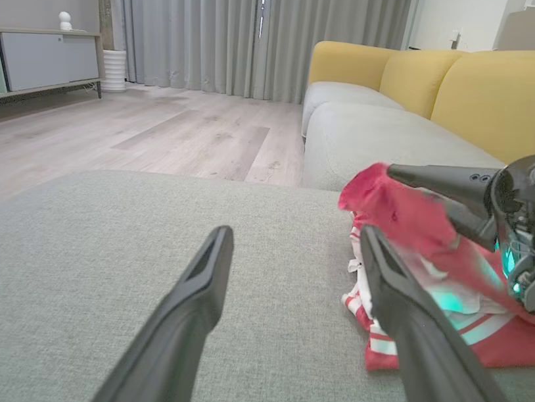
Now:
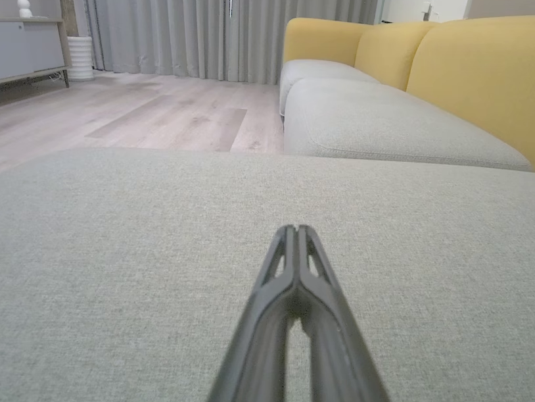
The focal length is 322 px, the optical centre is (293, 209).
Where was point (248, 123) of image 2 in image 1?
[269, 142]
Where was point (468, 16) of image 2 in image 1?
[497, 47]
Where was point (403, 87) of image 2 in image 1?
[428, 116]
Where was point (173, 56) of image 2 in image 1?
[203, 73]
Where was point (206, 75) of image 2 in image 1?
[233, 92]
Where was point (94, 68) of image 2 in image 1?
[127, 80]
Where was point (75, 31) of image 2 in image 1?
[111, 45]
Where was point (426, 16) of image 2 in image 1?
[454, 45]
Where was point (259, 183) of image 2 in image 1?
[272, 223]
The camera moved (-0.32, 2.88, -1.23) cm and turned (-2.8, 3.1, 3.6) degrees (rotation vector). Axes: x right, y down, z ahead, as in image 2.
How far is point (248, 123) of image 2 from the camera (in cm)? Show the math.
In image 1: (269, 142)
Lens distortion: small
Without the rotation = (269, 142) rotated by (2.8, -3.1, -3.6) degrees = (246, 127)
Shift in y = 127 - 123 = 4 px, too small to triangulate
Estimated depth: about 202.6 cm
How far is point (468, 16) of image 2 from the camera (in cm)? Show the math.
In image 1: (497, 47)
Lens distortion: too large to triangulate
Estimated depth: about 165.0 cm
